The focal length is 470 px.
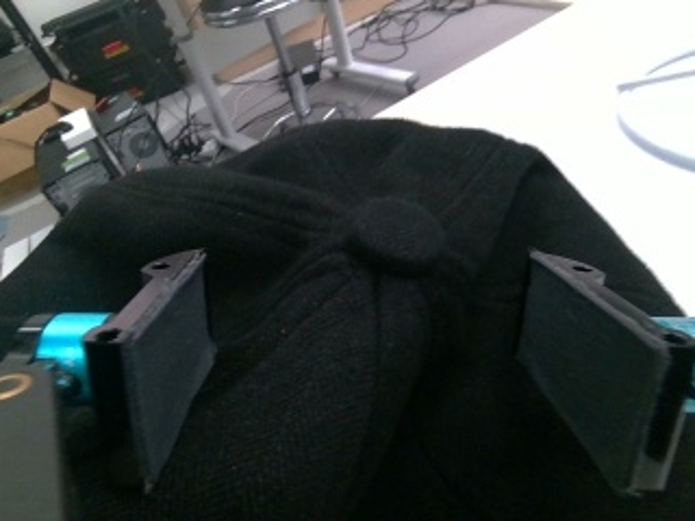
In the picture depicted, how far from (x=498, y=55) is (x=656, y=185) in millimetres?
186

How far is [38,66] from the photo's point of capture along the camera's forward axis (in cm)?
225.8

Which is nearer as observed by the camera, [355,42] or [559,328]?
[559,328]

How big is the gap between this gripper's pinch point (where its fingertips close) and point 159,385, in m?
0.053

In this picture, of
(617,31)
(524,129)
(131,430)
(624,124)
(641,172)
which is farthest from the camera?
(617,31)

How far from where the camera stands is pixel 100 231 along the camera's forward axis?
0.514 feet

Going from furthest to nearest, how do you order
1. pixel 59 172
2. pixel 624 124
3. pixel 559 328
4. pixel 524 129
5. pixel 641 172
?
pixel 59 172 > pixel 524 129 > pixel 624 124 > pixel 641 172 > pixel 559 328

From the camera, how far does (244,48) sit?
2178mm

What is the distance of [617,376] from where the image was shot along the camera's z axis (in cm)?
7.6

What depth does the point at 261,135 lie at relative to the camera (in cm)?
178.9

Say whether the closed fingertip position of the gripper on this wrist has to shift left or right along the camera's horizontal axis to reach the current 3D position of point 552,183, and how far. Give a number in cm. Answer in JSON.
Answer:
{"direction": "right", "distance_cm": 6.0}

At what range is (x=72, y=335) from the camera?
0.243ft

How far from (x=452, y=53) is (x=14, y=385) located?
2.085 metres

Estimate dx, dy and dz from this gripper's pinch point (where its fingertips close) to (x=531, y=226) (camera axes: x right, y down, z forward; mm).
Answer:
(49, -17, 24)

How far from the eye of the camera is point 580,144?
257mm

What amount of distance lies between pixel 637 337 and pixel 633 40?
33.0 cm

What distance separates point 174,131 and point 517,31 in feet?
4.817

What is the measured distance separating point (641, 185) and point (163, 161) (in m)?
1.436

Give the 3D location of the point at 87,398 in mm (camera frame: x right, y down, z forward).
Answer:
(-40, 21, 70)

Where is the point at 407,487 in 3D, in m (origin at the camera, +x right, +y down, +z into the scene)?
(0.012, 0.045, 0.094)

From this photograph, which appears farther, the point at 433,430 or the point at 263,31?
the point at 263,31

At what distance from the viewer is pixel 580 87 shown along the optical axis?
0.975 ft

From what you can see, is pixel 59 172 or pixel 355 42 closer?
pixel 59 172

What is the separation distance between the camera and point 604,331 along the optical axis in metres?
0.079

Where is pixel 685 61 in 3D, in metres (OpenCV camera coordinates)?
(0.199, -0.117, 0.289)

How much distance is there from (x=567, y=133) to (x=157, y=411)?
26.3cm

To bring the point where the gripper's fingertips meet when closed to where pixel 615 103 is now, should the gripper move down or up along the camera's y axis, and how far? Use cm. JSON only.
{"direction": "up", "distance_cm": 9.7}
